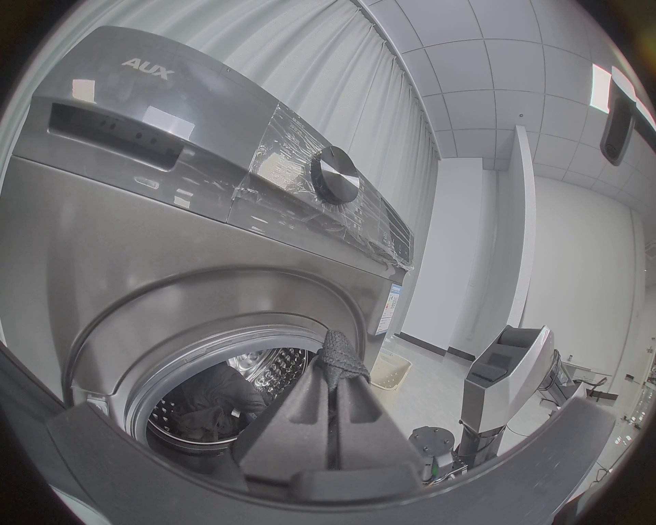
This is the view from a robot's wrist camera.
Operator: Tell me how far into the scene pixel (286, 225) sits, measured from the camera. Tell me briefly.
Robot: Estimated at 0.5 feet.
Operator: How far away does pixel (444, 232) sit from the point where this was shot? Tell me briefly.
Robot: The camera is 6.9 feet from pixel (444, 232).
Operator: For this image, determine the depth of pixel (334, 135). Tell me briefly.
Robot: About 2.6 feet.
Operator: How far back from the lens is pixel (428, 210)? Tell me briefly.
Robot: It's about 7.0 feet away.
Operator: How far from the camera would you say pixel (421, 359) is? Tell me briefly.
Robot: It's 5.5 feet away.
